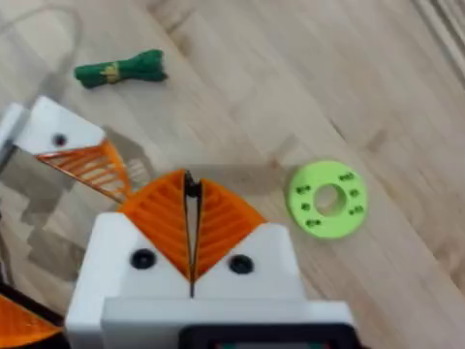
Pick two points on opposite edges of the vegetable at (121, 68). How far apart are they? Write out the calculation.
Physical size ≈ 10.0 cm
Endpoints: (73, 73), (163, 65)
Size in the image = √((163 - 73)² + (73 - 65)²) = 90 px
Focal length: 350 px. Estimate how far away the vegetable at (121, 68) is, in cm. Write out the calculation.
Depth = focal length × physical size / size in the image = 350 × 10.0 / 90 = 38.9 cm
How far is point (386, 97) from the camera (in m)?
0.417
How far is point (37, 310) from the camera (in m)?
0.250
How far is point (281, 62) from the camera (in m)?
0.417
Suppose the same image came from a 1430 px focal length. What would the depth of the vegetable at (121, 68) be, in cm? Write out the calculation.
Depth = focal length × physical size / size in the image = 1430 × 10.0 / 90 = 158.9 cm
